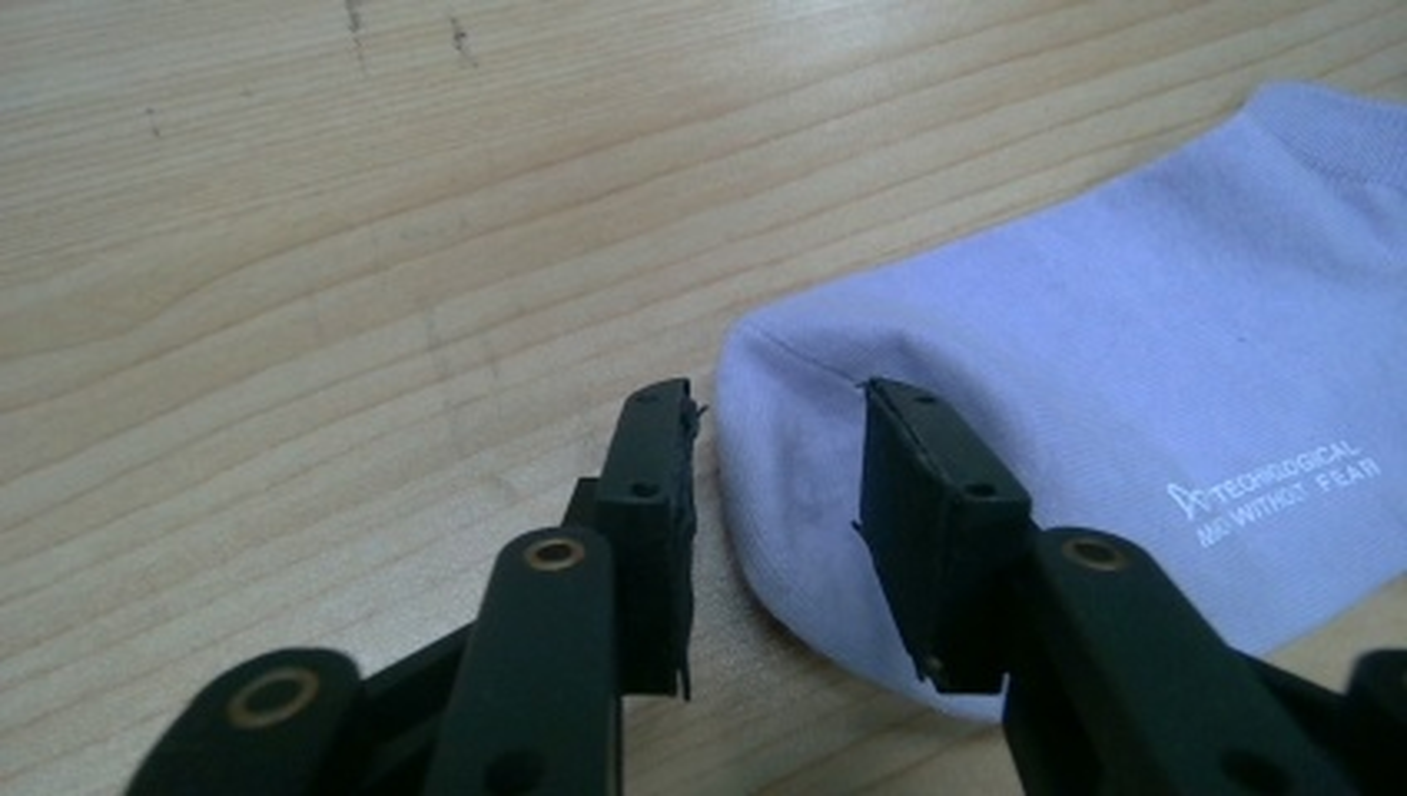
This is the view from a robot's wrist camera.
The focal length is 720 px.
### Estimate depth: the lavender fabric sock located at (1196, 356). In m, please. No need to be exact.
0.13 meters

